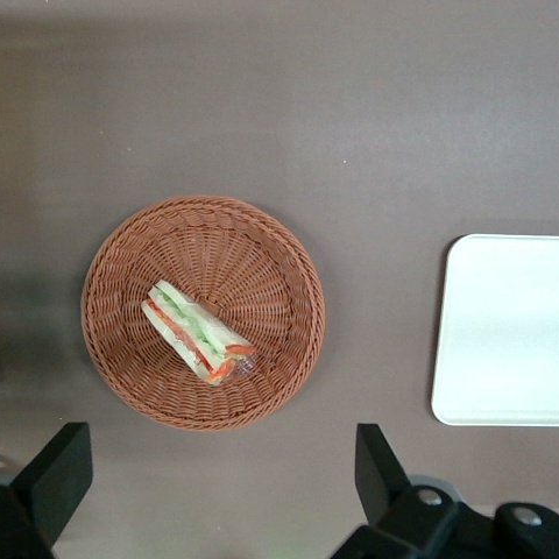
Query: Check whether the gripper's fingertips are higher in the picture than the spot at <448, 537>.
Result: Yes.
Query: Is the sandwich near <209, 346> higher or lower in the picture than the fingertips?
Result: The sandwich near <209, 346> is higher in the picture.
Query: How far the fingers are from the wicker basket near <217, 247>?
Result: Around 0.416 metres, I'd say.
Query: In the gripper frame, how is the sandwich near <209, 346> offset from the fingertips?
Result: Move the gripper 0.042 metres left, 0.067 metres down and 0.319 metres forward.
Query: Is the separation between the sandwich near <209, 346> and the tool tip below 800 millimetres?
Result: yes
